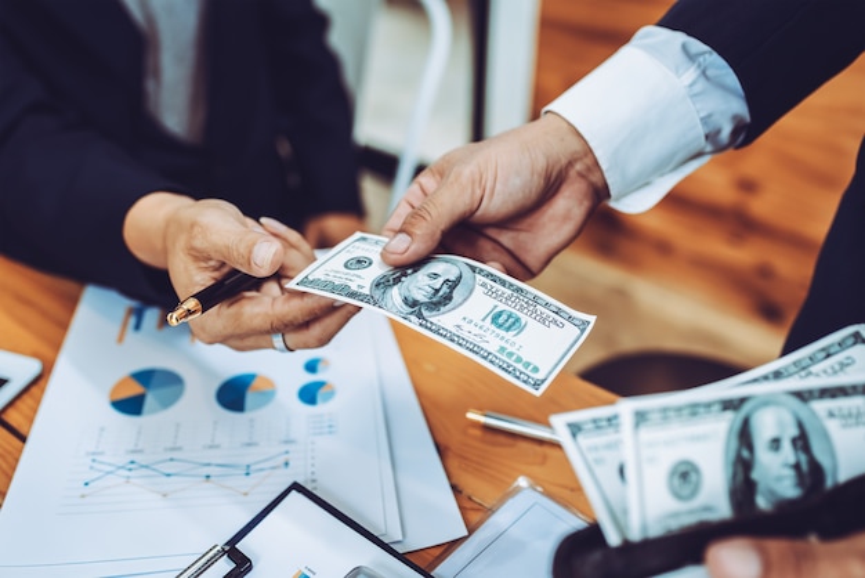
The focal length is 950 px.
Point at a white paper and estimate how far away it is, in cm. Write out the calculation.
Position in the image: (413, 452)
Endpoints: (377, 314), (435, 544)
Span in the image = sqrt((435 - 377)^2 + (544 - 314)^2) = 237 px
Real span ≈ 12.8 cm
Distance from the camera = focal length * real span / span in the image = 950 * 12.8 / 237 = 51.3 cm
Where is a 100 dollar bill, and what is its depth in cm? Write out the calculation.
Position in the image: (456, 307)
Endpoints: (318, 260), (575, 349)
Span in the image = sqrt((575 - 318)^2 + (349 - 260)^2) = 272 px
Real span ≈ 14.4 cm
Distance from the camera = focal length * real span / span in the image = 950 * 14.4 / 272 = 50.3 cm
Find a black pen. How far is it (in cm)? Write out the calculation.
Position in the image: (213, 296)
Endpoints: (167, 320), (265, 278)
Span in the image = sqrt((265 - 167)^2 + (320 - 278)^2) = 107 px
Real span ≈ 5.7 cm
Distance from the camera = focal length * real span / span in the image = 950 * 5.7 / 107 = 50.6 cm
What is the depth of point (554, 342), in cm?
49.1
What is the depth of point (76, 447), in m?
0.509
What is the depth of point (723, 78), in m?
0.570
